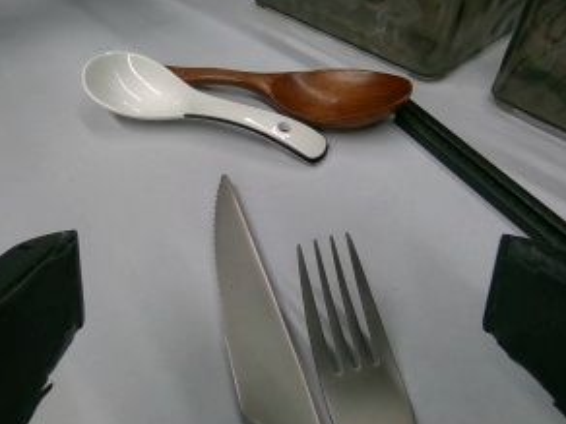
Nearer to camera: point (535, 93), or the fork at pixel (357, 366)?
The fork at pixel (357, 366).
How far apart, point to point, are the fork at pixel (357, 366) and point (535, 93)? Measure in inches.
5.4 inches.
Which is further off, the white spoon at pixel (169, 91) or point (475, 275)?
The white spoon at pixel (169, 91).
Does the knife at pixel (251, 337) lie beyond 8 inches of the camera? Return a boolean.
False
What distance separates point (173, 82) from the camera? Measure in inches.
8.5 inches.
